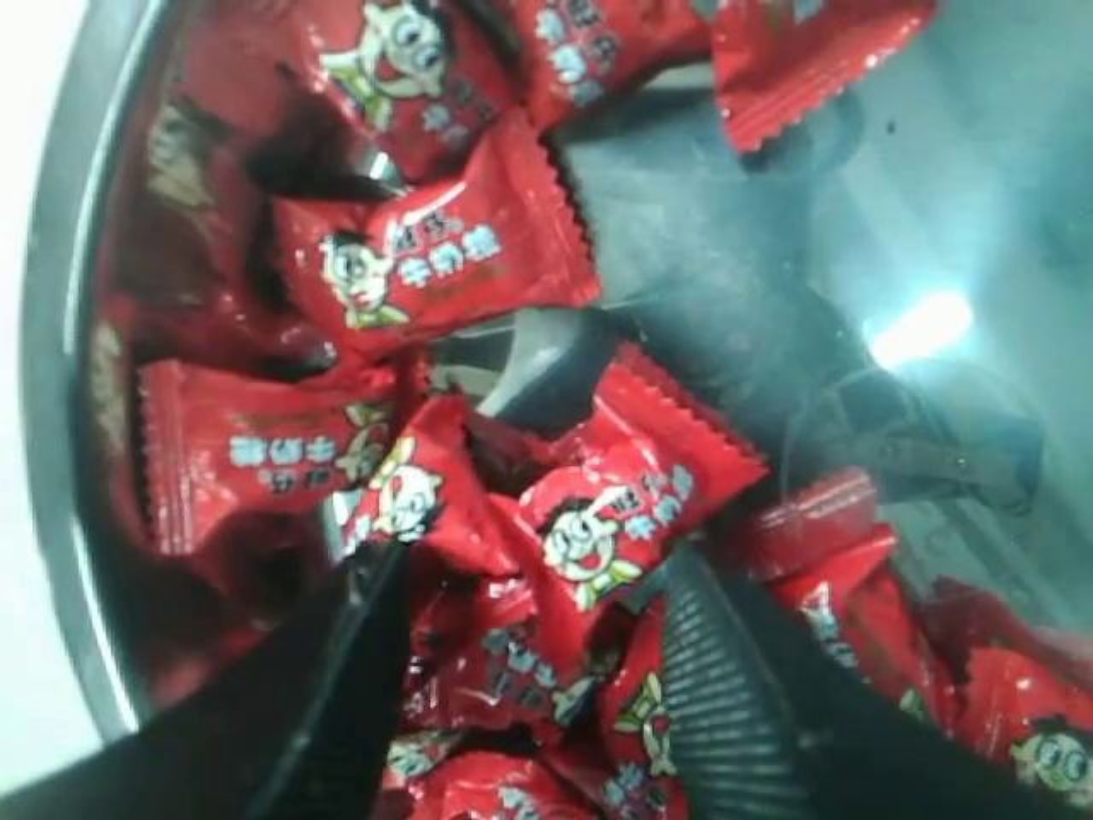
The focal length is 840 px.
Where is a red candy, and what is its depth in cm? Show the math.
Position in the image: (480, 246)
Edge pixels: (296, 303), (565, 201)
Size in pixels = √((565 - 296)² + (303 - 201)²) = 288 px
Physical size ≈ 4.0 cm
Distance = focal length × physical size / size in pixels = 840 × 4.0 / 288 = 11.7 cm
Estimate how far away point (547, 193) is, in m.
0.114
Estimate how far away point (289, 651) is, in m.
0.084
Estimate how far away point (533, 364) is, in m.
0.129
